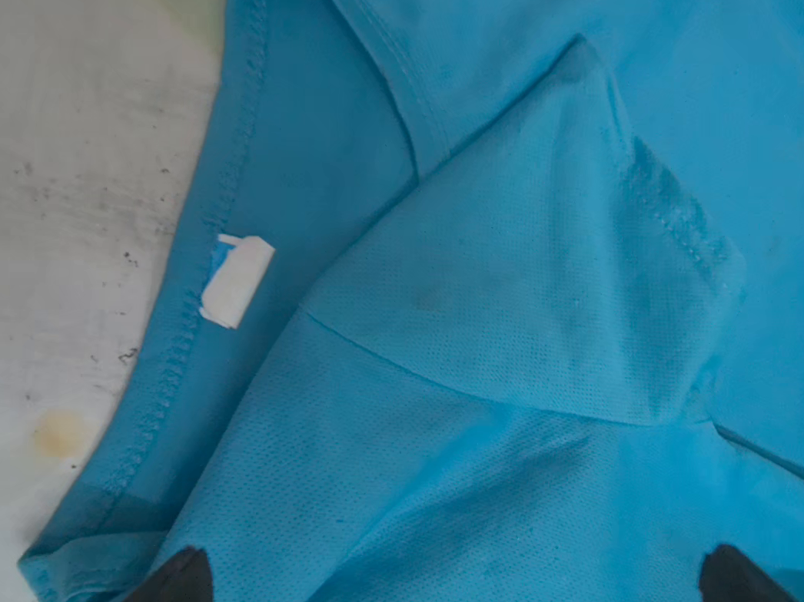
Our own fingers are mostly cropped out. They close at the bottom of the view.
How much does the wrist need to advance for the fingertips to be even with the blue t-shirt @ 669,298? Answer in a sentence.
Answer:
The fingertips would draw level with the blue t-shirt @ 669,298 after a forward move of 4.7 inches.
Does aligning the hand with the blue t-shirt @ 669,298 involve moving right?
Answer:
yes
